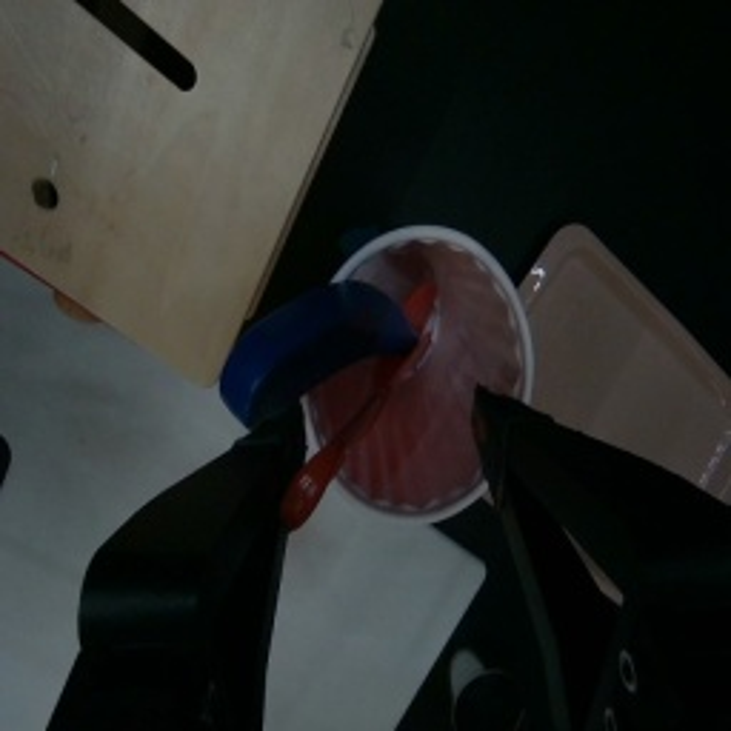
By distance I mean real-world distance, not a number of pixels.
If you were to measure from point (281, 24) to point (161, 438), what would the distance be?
221mm

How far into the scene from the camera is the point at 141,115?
16.2 centimetres

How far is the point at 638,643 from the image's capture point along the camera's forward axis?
0.07m

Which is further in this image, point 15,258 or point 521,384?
point 521,384

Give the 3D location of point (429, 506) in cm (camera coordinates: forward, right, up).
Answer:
(21.2, 2.9, -5.1)

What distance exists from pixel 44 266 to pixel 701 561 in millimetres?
207

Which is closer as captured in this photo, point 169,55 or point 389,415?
point 169,55

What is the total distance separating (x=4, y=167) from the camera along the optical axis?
160 mm

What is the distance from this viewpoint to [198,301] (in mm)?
178

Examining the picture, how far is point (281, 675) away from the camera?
34.9 cm

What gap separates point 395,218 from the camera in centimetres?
29.2

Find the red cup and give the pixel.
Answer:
(429, 372)

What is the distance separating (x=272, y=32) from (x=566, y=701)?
177mm

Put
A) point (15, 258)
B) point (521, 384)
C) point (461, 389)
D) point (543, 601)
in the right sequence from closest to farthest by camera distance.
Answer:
point (543, 601)
point (15, 258)
point (521, 384)
point (461, 389)

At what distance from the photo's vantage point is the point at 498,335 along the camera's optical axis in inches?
8.63

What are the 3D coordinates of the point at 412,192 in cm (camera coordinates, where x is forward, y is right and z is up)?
(29.0, 2.9, 8.3)

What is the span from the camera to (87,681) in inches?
2.64

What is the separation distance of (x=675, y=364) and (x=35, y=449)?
1.488 ft
